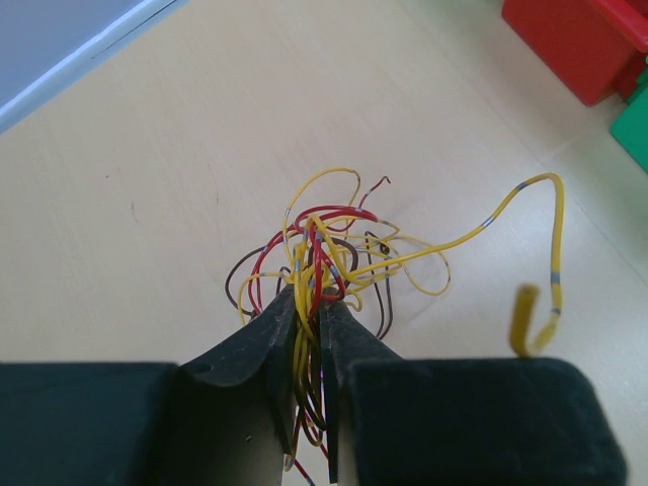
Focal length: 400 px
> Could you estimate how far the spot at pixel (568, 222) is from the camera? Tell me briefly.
26.5 cm, roughly.
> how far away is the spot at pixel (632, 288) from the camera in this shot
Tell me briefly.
The depth is 24.9 cm.
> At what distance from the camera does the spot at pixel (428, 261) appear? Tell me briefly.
Approximately 27.9 cm.
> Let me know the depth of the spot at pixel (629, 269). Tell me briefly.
Roughly 25.2 cm.
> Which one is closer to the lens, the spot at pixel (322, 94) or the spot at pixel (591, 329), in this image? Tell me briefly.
The spot at pixel (591, 329) is nearer the lens.
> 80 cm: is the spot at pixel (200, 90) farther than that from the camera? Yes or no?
No
